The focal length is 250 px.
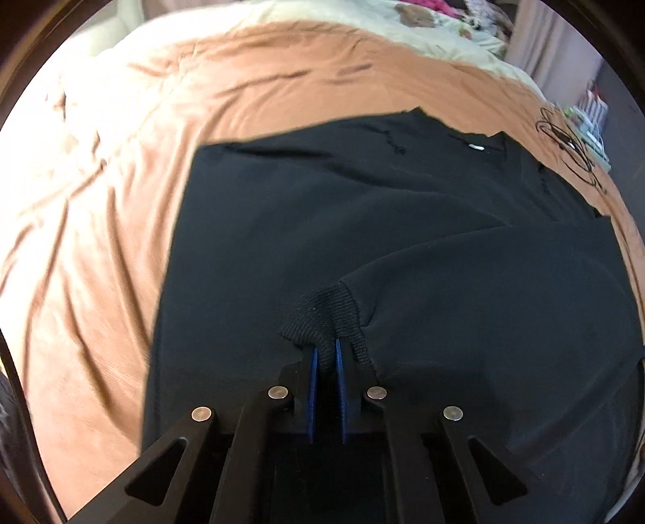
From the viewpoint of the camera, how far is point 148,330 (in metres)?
0.130

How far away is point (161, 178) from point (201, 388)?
20.6 centimetres

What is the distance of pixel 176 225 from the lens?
16.2 centimetres

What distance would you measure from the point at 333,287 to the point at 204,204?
0.120 meters

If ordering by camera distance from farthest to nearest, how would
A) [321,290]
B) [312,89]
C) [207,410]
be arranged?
1. [312,89]
2. [321,290]
3. [207,410]

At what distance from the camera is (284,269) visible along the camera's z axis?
14.3 cm

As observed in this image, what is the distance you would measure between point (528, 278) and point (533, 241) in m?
0.046

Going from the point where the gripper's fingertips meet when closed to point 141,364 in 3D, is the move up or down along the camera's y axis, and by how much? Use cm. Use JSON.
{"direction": "down", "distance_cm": 2.0}

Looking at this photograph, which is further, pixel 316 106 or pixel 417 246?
pixel 316 106

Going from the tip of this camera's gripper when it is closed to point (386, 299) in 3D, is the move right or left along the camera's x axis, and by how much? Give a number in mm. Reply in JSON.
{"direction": "right", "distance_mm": 36}

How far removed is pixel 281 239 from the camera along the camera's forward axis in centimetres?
15.3

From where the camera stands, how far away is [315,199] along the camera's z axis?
0.169 m

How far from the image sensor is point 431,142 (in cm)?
21.8

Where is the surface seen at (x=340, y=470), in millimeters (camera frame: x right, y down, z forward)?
(8, 94, 94)

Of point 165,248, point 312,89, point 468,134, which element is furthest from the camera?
point 312,89

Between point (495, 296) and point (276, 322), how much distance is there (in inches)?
5.57

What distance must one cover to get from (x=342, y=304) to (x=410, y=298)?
0.040 m

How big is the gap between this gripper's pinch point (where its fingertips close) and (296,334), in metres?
0.018

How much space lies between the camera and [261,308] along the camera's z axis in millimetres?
132

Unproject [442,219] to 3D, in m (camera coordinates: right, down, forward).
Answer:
(0.089, -0.044, 0.165)

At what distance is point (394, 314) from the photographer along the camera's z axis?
131 millimetres

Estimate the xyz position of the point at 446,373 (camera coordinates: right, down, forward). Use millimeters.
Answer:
(69, 54, 120)

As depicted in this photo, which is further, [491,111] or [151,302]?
[491,111]

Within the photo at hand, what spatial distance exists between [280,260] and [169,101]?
1.356 feet

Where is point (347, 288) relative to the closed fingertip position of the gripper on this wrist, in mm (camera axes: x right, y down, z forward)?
(13, -29, 2)

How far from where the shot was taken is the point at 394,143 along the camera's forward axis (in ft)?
0.696
